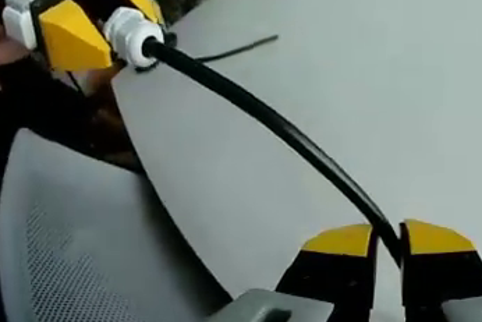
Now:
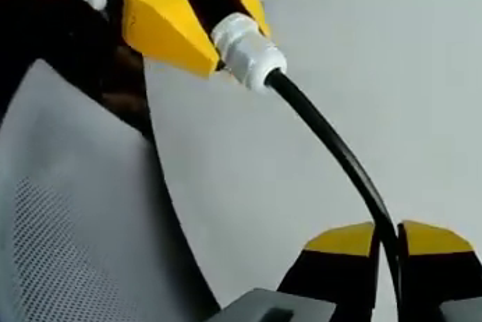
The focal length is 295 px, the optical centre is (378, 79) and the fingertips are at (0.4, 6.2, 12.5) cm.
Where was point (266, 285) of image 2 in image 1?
[265, 285]
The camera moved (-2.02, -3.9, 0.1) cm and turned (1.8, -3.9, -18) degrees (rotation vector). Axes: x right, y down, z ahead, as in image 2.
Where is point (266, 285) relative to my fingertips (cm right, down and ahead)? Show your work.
Same point in image 1: (265, 285)
Lens distortion: too large to triangulate
Estimated depth ≈ 17.9 cm
Right of the camera ≈ -8.8 cm
Down from the camera ≈ 16.2 cm
From the fingertips = (right, down, depth) - fingertips = (-8.8, 16.2, 17.9) - (0.4, 6.2, 12.5) = (-9.2, 10.0, 5.4) cm
Between the fingers? no
